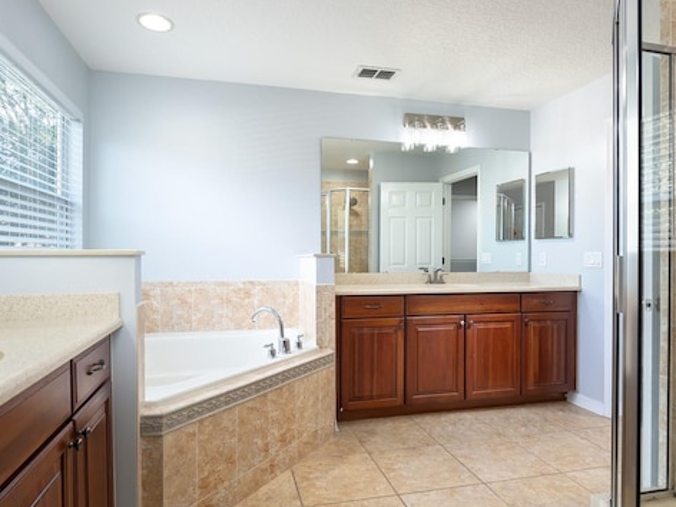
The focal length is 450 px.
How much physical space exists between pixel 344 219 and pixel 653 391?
7.58ft

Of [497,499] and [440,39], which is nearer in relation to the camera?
[497,499]

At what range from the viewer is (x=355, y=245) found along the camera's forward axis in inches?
136

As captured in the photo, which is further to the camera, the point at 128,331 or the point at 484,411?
the point at 484,411

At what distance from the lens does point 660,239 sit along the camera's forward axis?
1.38m

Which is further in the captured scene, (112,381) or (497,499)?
(497,499)

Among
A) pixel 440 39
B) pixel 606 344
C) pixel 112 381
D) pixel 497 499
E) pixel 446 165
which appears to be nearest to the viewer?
pixel 112 381

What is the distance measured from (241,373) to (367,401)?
3.73ft

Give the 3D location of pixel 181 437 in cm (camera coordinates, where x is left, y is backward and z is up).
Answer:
(60, -174, -71)

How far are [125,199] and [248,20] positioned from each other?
147cm

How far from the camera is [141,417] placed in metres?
1.65

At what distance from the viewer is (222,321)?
317 cm

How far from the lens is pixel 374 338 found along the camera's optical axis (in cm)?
299

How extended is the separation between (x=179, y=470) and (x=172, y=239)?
5.80 ft

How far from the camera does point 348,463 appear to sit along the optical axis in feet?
7.86

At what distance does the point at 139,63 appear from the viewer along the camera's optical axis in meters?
2.96

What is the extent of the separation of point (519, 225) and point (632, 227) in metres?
2.73

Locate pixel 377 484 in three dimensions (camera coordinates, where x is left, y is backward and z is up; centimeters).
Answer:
(-19, -216, -112)

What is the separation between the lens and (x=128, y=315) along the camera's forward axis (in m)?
1.61

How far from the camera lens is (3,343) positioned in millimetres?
1180

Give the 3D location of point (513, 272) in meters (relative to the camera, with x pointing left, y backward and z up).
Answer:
(-1.48, -3.75, -0.16)

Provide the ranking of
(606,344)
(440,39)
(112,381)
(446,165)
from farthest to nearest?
(446,165), (606,344), (440,39), (112,381)

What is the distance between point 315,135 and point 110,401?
2375 millimetres
